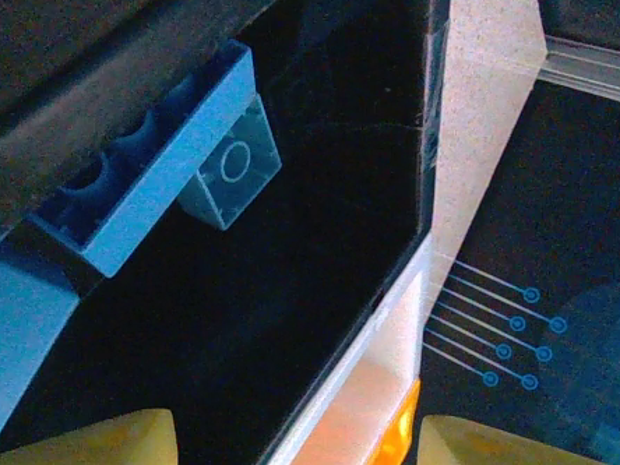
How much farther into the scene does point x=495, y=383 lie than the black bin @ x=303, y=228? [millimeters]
I'd say 471 millimetres.
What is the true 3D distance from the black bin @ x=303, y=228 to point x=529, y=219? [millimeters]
They're about 527 millimetres apart.
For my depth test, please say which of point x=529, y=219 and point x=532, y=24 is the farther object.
Point x=529, y=219 is further away.
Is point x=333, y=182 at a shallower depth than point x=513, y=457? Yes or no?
no
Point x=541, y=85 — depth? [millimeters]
633 millimetres.
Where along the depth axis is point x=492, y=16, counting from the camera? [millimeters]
393 millimetres.
